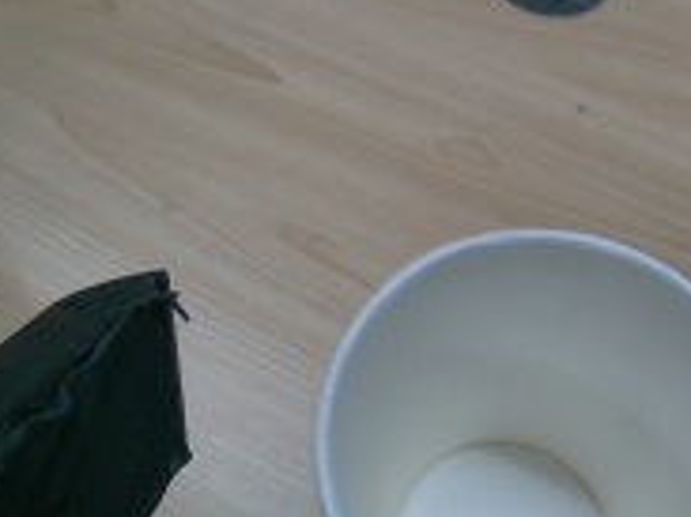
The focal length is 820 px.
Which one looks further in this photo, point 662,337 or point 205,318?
point 205,318

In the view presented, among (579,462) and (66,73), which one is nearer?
(579,462)

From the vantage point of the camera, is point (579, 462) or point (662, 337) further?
point (579, 462)

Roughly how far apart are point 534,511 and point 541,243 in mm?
90

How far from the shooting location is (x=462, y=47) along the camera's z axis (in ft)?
1.000

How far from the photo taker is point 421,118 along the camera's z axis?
0.287 meters

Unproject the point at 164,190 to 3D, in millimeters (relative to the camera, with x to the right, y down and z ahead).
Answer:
(-57, -22, 276)

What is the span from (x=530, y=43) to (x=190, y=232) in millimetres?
144

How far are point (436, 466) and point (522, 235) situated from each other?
0.285 ft

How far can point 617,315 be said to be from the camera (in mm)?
155

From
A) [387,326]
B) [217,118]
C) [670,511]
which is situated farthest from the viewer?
[217,118]

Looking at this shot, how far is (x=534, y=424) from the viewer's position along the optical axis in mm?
200

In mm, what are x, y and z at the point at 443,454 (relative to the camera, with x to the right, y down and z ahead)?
(26, 50, 210)

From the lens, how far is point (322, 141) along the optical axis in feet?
0.930

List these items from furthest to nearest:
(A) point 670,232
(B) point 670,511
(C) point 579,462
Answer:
(A) point 670,232 → (C) point 579,462 → (B) point 670,511

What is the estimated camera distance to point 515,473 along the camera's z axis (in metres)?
0.210

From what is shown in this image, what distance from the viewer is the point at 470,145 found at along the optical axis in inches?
11.03

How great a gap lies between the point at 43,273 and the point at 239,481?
0.298 feet

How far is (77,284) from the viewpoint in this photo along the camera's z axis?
0.259m

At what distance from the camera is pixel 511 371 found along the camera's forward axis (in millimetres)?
180

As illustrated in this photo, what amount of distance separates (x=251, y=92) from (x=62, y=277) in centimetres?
8.9

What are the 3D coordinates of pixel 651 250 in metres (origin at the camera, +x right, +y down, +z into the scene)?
(0.099, -0.002, 0.253)

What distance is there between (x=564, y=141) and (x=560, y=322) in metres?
0.132
